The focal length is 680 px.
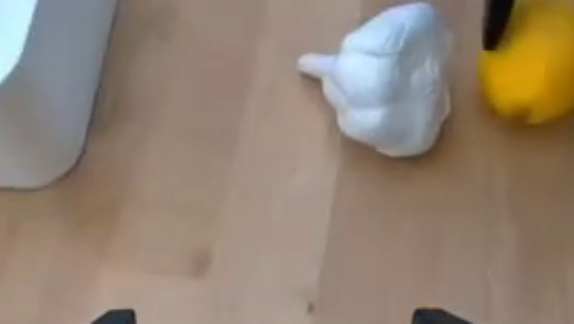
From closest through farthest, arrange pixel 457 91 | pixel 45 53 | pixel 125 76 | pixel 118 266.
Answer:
1. pixel 45 53
2. pixel 118 266
3. pixel 457 91
4. pixel 125 76

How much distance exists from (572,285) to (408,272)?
6.1 centimetres

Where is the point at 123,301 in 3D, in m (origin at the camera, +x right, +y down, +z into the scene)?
(-0.071, 0.060, 0.284)

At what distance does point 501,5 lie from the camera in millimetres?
270

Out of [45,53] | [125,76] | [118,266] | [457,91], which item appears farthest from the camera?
[125,76]

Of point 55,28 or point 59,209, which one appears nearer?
point 55,28

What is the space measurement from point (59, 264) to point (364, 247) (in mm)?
135

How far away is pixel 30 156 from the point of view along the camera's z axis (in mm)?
292

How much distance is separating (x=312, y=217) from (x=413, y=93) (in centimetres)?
6.5

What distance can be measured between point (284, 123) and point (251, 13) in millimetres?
69

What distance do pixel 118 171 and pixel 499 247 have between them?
17.0 centimetres

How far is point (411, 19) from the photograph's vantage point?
277mm

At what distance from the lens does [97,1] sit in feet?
1.099

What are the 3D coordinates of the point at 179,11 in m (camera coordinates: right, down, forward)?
(-0.057, -0.078, 0.362)

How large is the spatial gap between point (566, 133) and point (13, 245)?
0.817 feet

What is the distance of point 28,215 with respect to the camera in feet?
1.016

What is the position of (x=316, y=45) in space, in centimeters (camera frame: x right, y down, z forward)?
(1.3, -5.6, 34.2)

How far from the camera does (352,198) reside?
0.978 feet

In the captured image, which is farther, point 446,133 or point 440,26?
point 446,133

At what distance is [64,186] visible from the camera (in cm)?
31.6

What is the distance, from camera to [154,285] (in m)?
0.287

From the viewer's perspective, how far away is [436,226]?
28.8 centimetres

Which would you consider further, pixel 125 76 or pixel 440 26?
pixel 125 76
